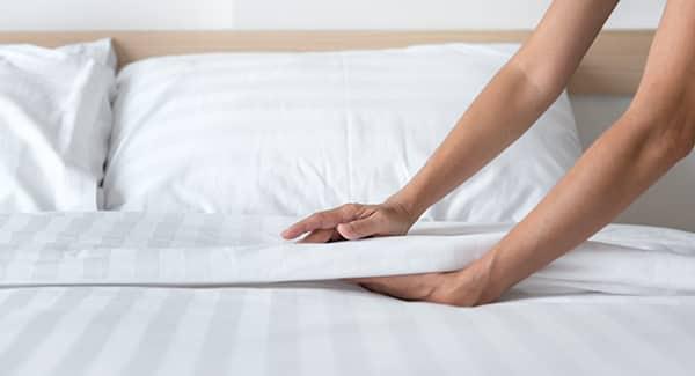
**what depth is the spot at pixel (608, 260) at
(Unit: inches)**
76.0

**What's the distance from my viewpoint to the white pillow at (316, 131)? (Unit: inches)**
97.1

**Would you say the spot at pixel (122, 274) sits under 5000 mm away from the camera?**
Yes.

